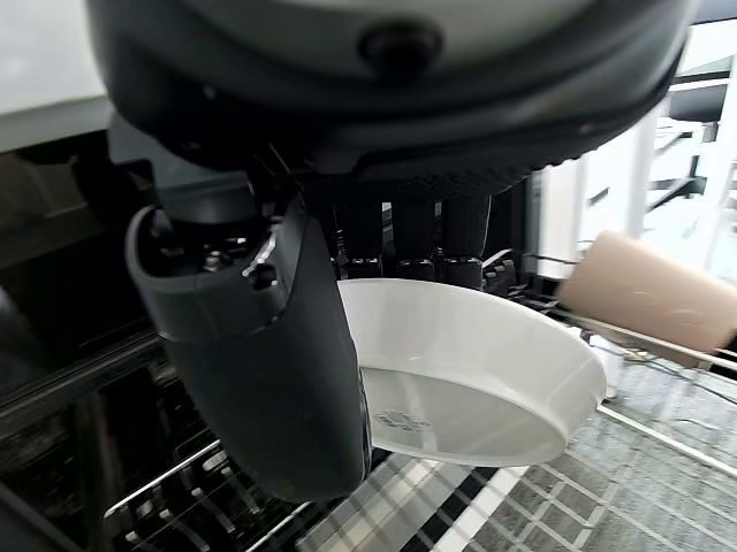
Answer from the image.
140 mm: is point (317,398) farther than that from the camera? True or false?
false
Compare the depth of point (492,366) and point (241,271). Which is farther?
point (492,366)
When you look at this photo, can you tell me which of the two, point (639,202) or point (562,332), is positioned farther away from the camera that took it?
point (639,202)
